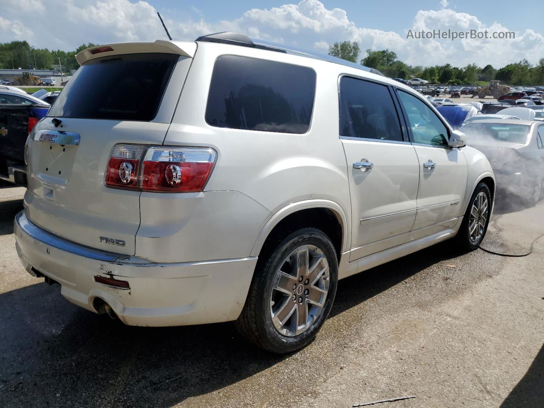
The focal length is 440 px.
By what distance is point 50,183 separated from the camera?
2.61 m

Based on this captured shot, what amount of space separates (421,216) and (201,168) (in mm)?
2442

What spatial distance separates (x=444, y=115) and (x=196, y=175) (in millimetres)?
12443

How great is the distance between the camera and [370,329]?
328cm

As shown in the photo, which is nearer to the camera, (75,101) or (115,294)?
(115,294)

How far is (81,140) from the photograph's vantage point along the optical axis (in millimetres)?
2447

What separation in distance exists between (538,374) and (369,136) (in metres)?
1.95

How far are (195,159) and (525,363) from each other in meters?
2.55

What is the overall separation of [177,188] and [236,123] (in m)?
0.53

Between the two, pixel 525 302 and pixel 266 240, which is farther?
pixel 525 302

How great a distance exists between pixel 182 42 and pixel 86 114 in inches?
28.0

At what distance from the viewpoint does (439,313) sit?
360cm

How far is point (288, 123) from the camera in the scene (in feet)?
8.95

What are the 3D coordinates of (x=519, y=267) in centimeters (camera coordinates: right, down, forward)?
(266, 68, 476)

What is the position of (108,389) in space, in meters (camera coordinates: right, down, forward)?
(-0.92, 1.04, 2.47)

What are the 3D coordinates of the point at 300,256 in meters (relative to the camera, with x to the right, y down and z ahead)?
(0.18, 0.34, 2.84)

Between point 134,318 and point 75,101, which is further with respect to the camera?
point 75,101

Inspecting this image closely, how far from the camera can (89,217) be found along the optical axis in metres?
2.39

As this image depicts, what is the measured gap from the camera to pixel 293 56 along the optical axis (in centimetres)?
293

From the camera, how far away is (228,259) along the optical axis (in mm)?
2373

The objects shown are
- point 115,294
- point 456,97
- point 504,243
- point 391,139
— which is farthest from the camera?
point 456,97

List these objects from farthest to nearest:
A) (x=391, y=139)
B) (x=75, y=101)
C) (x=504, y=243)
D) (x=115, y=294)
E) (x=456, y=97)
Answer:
(x=456, y=97), (x=504, y=243), (x=391, y=139), (x=75, y=101), (x=115, y=294)

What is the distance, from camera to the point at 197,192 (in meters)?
2.23
